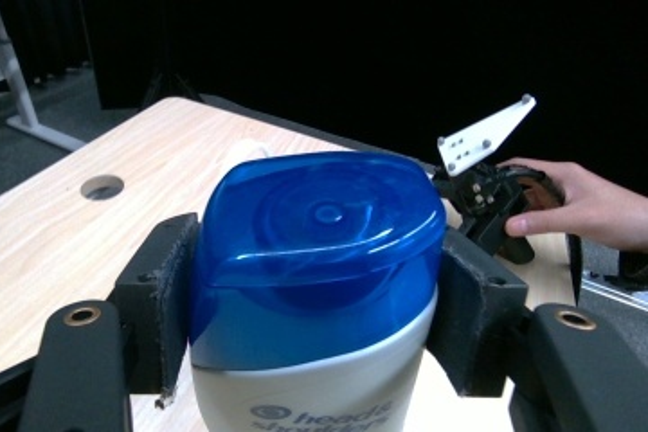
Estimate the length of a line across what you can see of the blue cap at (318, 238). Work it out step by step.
Physical size ~ 4.6 cm
Edge pixels: (318, 153), (318, 359)
Size in pixels = 359 - 153 = 206 px
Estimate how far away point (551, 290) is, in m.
0.397
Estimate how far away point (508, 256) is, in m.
0.412
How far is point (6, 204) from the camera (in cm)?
42.4
